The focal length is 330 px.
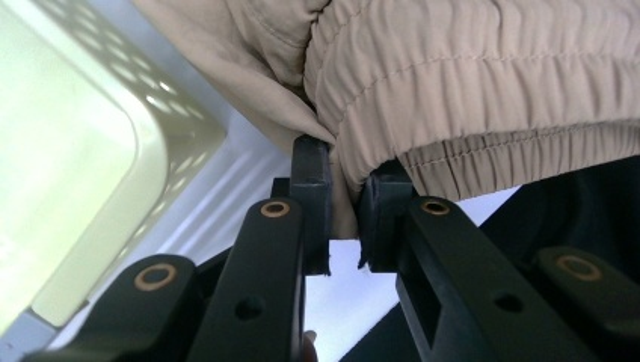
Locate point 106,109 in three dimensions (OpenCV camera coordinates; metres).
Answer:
(-0.108, -0.037, 0.165)

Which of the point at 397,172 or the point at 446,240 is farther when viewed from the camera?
the point at 397,172

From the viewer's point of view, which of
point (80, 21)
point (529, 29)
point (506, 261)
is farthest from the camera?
point (80, 21)

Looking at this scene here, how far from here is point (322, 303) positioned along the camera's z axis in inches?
7.14

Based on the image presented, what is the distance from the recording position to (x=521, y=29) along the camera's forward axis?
3.36 inches

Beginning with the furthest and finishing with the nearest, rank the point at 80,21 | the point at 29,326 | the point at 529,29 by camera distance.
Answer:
the point at 29,326 > the point at 80,21 > the point at 529,29

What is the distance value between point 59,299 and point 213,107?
13.8 cm

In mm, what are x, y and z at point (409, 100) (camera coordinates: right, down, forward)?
(24, -21, 86)

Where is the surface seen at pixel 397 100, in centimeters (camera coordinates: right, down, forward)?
(2.0, -2.1, 8.6)

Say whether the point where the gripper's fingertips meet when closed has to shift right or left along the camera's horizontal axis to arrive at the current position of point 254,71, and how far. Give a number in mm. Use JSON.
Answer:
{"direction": "left", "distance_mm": 28}

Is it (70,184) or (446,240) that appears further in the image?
(70,184)

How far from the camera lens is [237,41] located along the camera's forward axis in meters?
0.12

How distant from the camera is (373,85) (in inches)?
3.51

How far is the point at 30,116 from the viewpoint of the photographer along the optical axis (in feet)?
0.55

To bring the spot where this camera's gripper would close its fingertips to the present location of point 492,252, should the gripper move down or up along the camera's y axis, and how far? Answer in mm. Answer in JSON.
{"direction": "down", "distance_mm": 19}

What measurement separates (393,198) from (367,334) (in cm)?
12.9

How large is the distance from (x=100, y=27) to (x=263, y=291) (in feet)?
0.55

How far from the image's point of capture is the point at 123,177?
0.17m

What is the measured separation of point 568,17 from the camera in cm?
8.5

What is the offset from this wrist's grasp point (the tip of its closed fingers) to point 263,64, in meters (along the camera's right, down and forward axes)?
(-0.027, -0.041, 0.018)

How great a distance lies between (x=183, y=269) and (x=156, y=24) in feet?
0.37

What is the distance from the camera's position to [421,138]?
0.09 m

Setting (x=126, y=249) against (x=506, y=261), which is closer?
(x=506, y=261)

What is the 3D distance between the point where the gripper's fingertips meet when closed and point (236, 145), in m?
0.08

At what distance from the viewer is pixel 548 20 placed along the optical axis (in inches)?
3.34

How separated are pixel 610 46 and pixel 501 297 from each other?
0.08m

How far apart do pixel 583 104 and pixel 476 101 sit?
0.03 meters
